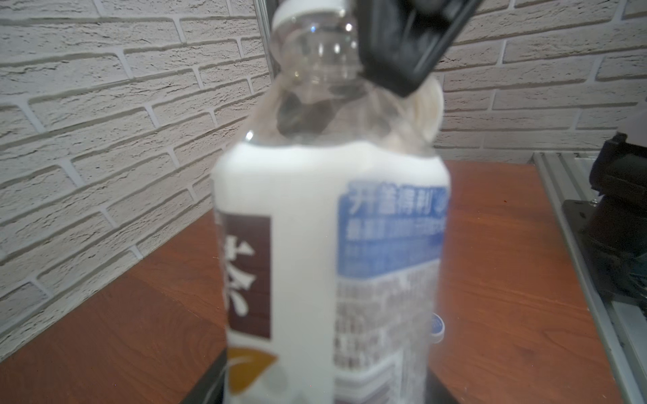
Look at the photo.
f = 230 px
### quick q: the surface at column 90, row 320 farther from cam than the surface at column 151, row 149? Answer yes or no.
No

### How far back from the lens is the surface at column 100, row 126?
Approximately 0.434m

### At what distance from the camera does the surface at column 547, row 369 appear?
Approximately 0.228m

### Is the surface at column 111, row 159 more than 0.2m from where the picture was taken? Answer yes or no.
Yes

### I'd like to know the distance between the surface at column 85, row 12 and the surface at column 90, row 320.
Approximately 0.499m

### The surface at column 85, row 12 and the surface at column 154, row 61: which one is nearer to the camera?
The surface at column 85, row 12

